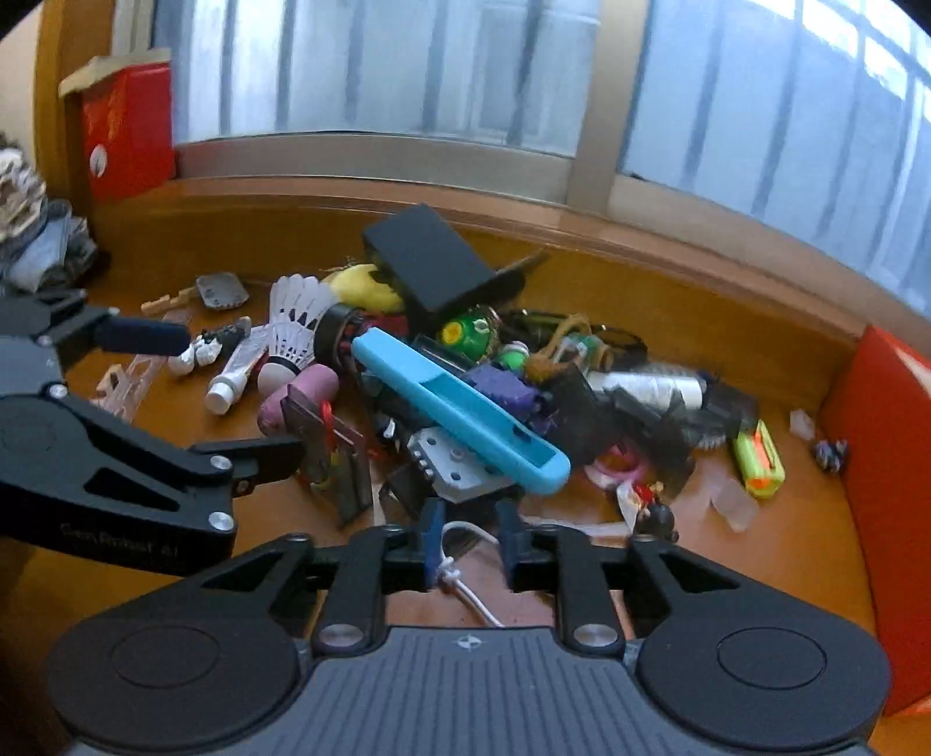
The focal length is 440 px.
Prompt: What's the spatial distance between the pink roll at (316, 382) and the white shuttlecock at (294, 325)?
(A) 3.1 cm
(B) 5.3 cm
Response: B

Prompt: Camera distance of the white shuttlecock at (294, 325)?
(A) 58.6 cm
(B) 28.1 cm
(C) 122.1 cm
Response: B

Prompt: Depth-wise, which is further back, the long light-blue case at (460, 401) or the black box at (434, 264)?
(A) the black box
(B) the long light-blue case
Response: A

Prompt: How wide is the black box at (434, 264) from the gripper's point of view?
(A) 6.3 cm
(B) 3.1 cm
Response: A

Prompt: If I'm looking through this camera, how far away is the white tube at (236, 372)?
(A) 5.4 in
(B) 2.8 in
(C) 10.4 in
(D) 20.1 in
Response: C

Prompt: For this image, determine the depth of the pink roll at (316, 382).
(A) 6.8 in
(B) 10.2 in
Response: B

